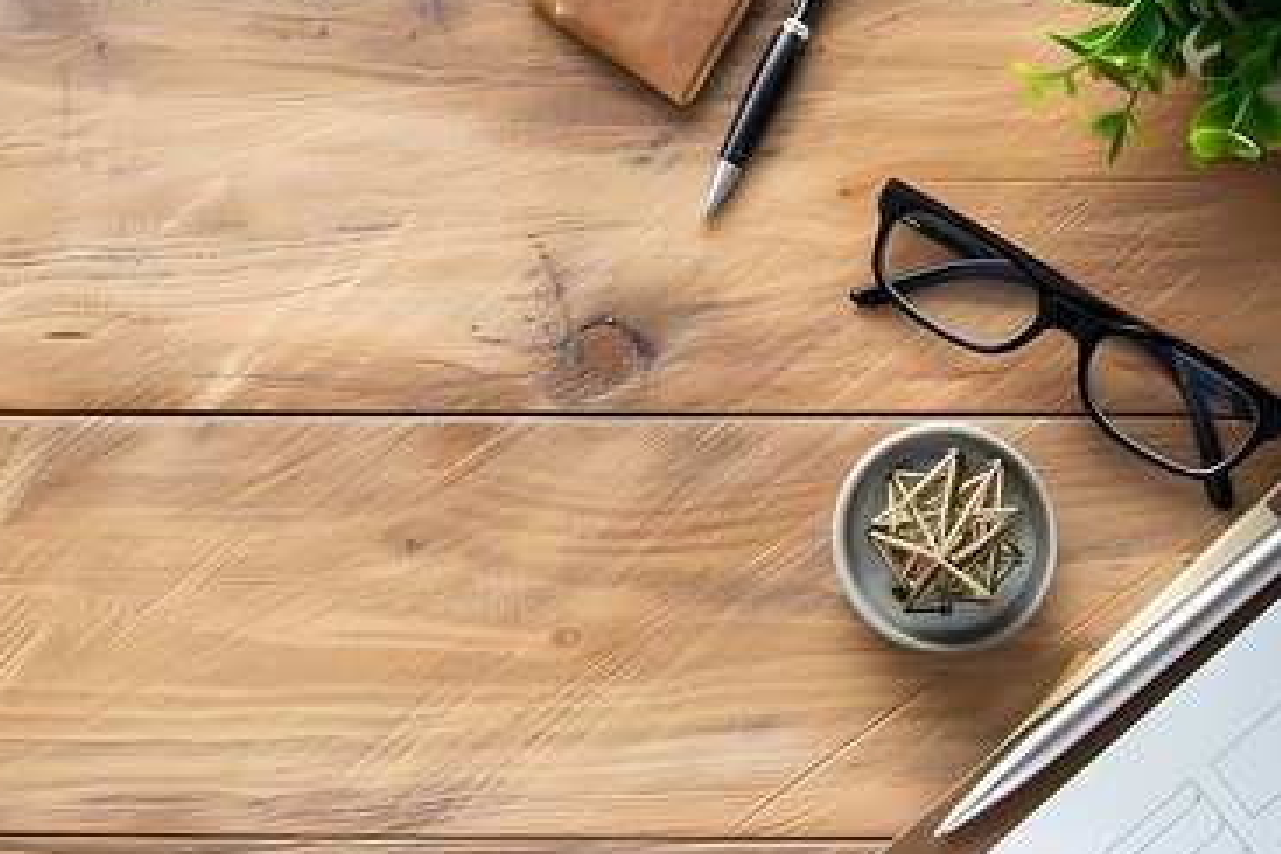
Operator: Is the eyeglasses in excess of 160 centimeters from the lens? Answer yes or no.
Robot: No
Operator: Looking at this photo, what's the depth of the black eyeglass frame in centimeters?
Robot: About 112 centimeters from the camera.
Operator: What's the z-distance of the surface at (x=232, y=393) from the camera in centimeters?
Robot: I'd say 115 centimeters.
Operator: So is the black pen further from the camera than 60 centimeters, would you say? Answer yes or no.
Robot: Yes
